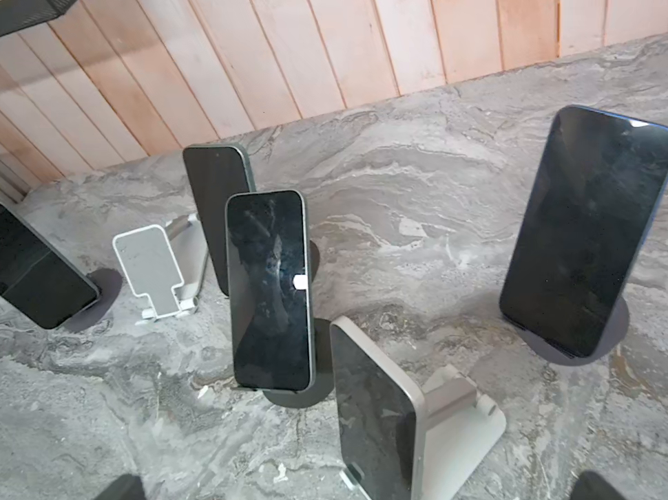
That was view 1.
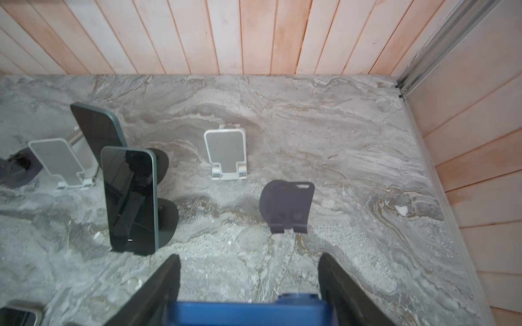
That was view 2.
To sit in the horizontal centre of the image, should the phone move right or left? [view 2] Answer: right
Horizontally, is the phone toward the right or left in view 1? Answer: right
